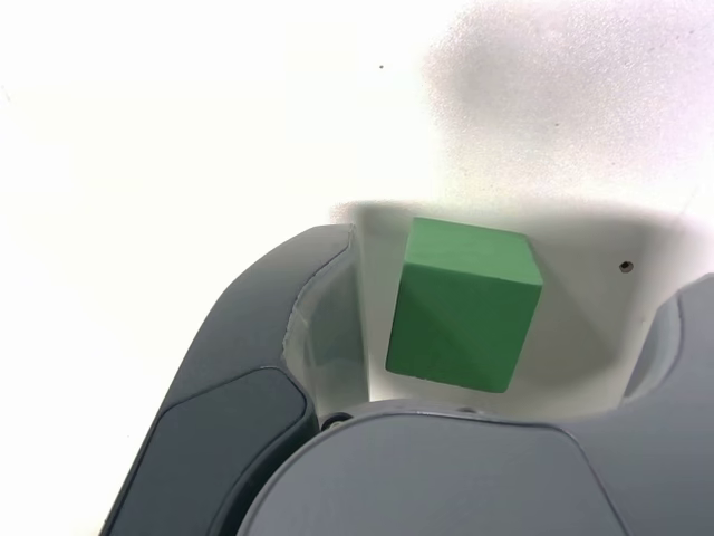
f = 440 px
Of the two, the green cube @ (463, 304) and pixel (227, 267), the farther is pixel (227, 267).
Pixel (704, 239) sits six inches from the camera.
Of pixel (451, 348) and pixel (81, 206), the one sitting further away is pixel (81, 206).
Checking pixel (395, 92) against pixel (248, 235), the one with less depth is pixel (395, 92).
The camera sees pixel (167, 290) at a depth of eight inches.
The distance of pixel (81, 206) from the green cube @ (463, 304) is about six inches.
